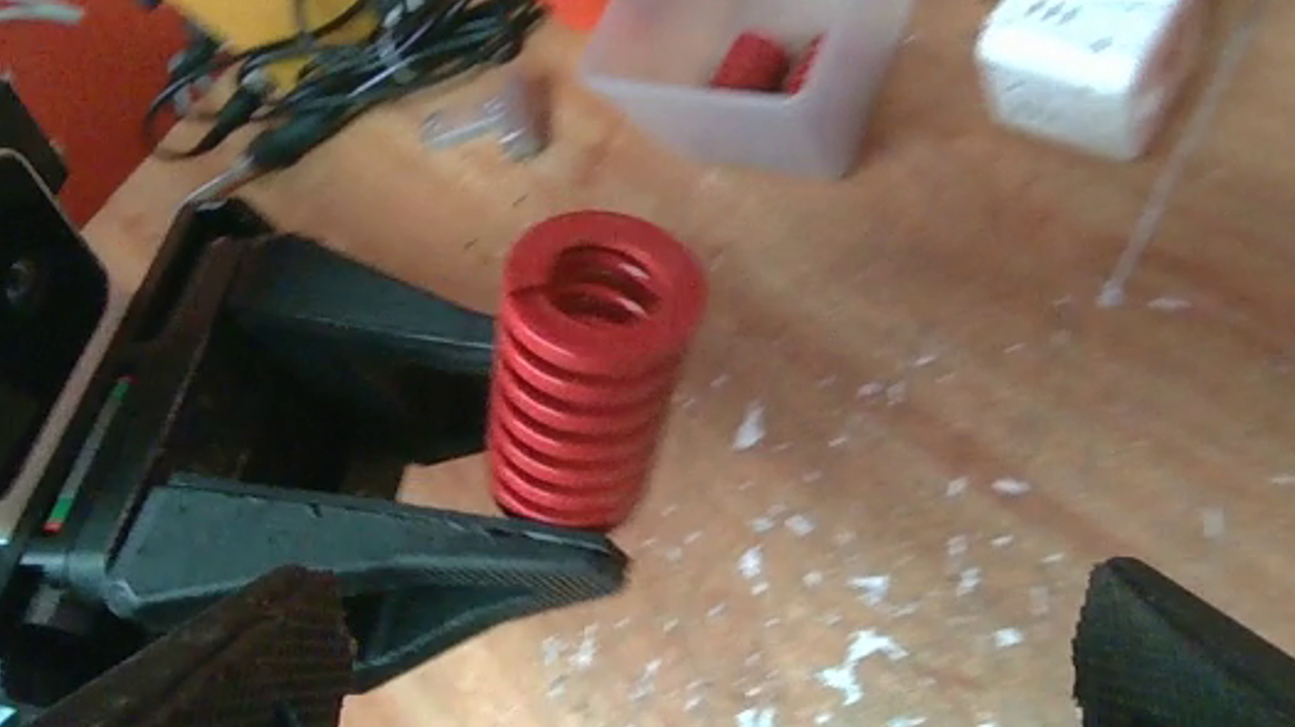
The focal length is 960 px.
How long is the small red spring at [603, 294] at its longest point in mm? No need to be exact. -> 53 millimetres
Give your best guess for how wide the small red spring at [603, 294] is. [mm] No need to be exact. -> 27 millimetres
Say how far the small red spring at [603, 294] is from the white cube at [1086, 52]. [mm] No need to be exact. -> 241 millimetres
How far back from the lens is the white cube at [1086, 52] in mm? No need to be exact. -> 325 millimetres
